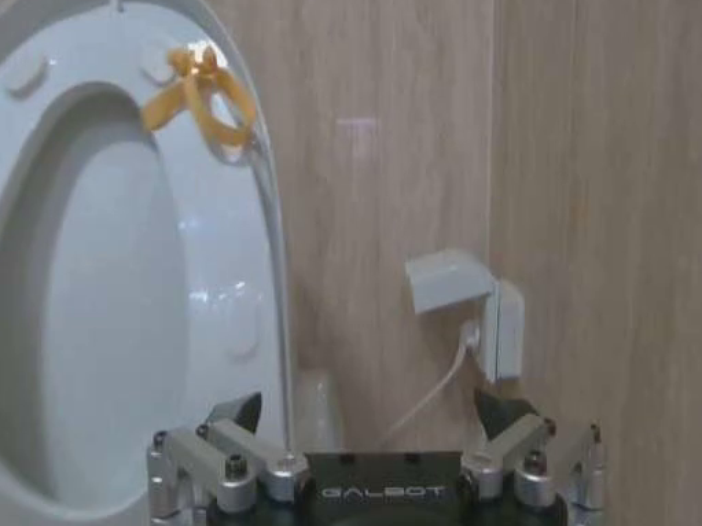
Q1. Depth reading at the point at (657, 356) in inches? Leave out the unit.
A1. 13.5

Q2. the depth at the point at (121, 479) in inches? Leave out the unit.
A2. 17.2

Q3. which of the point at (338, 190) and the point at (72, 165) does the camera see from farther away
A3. point at (338, 190)

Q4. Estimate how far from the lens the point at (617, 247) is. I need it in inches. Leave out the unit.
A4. 15.5

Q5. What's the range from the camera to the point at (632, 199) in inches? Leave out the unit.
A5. 14.7

